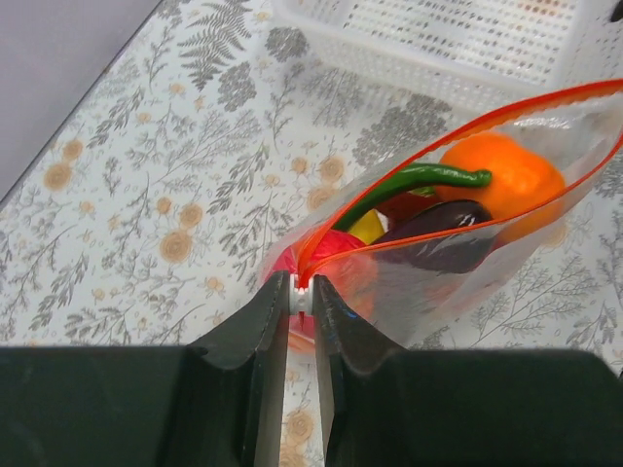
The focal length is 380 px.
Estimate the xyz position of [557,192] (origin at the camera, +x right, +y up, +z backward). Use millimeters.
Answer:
(146, 26, -218)

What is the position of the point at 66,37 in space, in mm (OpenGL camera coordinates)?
(-306, 258, -487)

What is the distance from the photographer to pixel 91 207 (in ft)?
1.58

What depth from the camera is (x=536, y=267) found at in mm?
390

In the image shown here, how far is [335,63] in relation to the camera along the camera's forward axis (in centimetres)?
46.2

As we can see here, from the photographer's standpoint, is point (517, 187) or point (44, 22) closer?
point (517, 187)

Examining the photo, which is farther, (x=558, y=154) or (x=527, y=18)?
(x=527, y=18)

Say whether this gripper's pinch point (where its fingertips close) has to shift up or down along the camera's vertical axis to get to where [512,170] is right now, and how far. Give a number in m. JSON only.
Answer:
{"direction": "up", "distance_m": 0.057}

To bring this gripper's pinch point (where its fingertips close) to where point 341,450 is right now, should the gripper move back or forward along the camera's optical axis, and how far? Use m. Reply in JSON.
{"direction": "back", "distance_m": 0.079}

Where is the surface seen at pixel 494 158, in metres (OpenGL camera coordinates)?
(0.116, 0.048, -0.231)

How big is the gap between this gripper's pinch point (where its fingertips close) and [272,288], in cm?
2.7

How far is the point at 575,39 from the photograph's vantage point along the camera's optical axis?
447mm

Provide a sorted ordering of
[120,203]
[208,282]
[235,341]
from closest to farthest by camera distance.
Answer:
[235,341]
[208,282]
[120,203]

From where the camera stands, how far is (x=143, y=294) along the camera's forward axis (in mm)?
442

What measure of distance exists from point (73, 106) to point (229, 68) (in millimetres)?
231

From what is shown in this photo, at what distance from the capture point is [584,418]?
3.0 cm

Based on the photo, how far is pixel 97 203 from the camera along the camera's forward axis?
1.576 ft

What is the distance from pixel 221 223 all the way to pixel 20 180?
0.29 m

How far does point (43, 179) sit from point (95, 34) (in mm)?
211

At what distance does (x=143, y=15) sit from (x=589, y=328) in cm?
68.8

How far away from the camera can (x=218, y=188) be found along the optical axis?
463 millimetres

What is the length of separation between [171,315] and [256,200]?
163 millimetres

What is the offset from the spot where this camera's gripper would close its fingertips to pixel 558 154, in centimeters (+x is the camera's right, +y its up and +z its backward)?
(15.7, 6.9, -8.2)

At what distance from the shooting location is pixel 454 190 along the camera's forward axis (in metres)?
0.23

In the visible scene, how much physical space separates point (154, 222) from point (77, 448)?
466 mm

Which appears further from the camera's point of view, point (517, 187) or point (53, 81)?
point (53, 81)

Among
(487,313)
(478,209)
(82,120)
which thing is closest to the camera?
(478,209)
